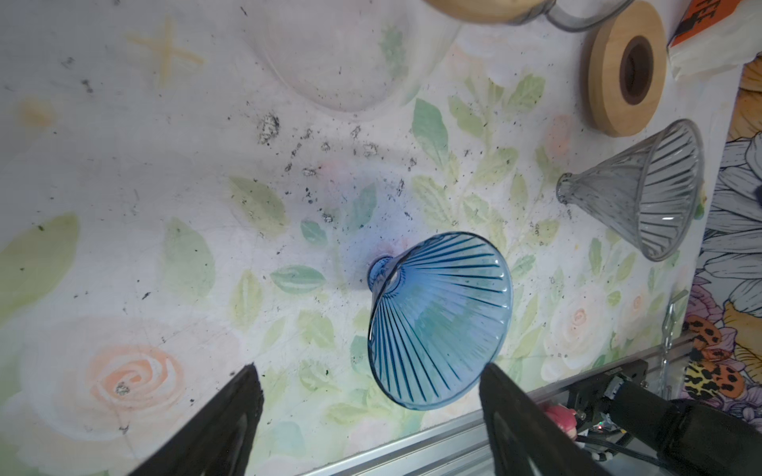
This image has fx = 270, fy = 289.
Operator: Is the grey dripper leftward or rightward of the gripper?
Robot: Right
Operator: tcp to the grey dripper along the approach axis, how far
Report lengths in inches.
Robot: 5.2 inches
